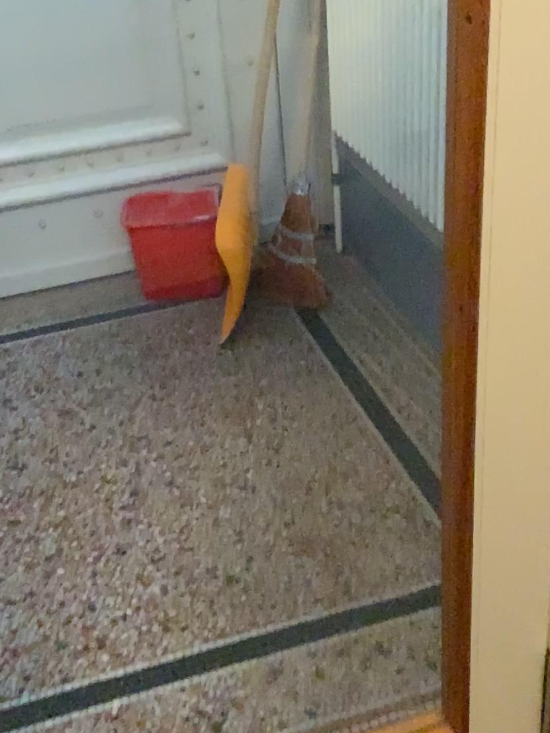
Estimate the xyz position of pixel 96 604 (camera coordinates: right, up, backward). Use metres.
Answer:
(-0.35, -0.47, -2.09)

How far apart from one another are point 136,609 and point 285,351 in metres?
1.02

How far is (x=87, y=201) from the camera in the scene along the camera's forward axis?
10.4 ft

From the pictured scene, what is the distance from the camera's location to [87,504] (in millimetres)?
2363

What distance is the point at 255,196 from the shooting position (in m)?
3.35

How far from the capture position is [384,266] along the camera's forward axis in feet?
9.79

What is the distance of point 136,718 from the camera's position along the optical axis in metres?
1.84

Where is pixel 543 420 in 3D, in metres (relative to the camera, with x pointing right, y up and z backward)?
(0.26, -0.05, -1.03)

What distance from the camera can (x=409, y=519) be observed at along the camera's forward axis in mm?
2237

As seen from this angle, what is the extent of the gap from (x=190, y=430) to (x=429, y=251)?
0.75 metres

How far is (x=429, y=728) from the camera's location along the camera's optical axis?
4.14ft

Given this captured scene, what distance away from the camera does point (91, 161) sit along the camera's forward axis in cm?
309

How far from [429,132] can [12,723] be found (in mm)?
1601

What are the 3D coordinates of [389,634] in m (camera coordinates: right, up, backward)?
(0.21, -0.50, -1.97)

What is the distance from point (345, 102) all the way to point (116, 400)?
40.2 inches

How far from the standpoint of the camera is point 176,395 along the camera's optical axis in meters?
2.73
